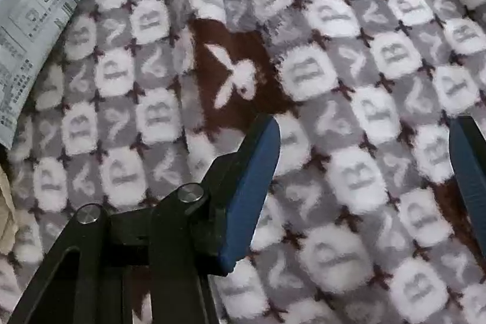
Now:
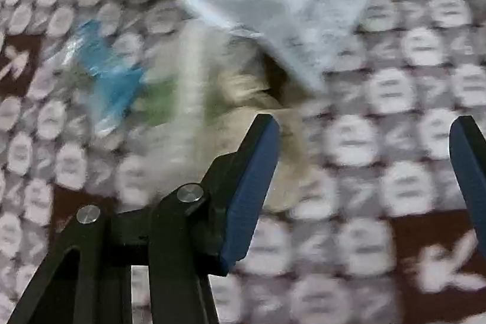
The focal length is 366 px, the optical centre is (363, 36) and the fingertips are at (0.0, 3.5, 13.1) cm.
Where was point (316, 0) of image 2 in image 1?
out of view
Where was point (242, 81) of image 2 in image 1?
out of view
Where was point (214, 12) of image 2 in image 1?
out of view
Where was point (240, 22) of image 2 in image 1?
out of view
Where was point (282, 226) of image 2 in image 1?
[12, 268]
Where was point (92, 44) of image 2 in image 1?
out of view
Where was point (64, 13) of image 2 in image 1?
out of view
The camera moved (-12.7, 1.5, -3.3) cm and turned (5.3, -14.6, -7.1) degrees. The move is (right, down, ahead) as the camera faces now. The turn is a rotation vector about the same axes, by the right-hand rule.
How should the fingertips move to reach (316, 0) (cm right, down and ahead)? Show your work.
In image 1: out of view, so can't triangulate
Depth ≈ 18.3 cm
Right of the camera = (x − centre x) × depth / focal length = (316 − 363) × 18.3 / 366 = -2.4 cm
Down from the camera = (y − centre y) × depth / focal length = (0 − 36) × 18.3 / 366 = -1.8 cm
Offset = (right, down, depth) − fingertips = (-2.4, -1.8, 18.3) − (0.0, 3.5, 13.1) = (-2.4, -5.3, 5.2) cm
If I closed now, would that point be between the fingertips? no
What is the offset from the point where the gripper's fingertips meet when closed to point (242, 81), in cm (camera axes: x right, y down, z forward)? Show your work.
In image 1: out of view, so can't triangulate
Depth ≈ 17.1 cm
Right of the camera ≈ -5.9 cm
Down from the camera ≈ 2.2 cm
Offset = (right, down, depth) − fingertips = (-5.9, 2.2, 17.1) − (0.0, 3.5, 13.1) = (-5.9, -1.3, 4.0) cm
If I closed now, would that point be between the fingertips? no
